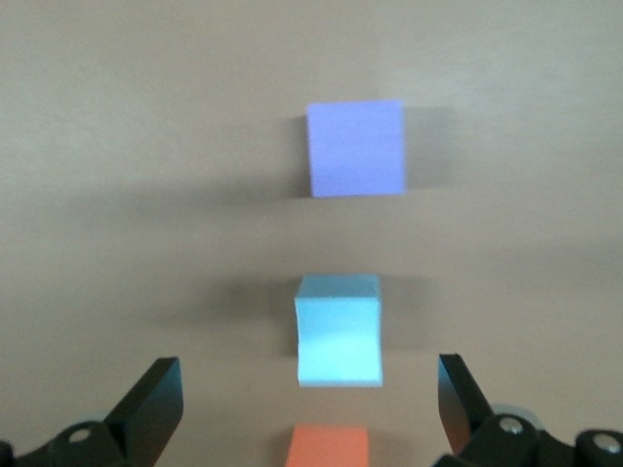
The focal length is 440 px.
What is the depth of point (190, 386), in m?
0.37
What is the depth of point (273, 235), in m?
0.35
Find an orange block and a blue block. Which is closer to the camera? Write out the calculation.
Orange block: pixel (322, 450), depth ≈ 34.9 cm
Blue block: pixel (338, 305), depth ≈ 28.5 cm
Comparison: 28.5 < 34.9
Closer to the camera: blue block
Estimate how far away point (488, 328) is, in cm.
35.0
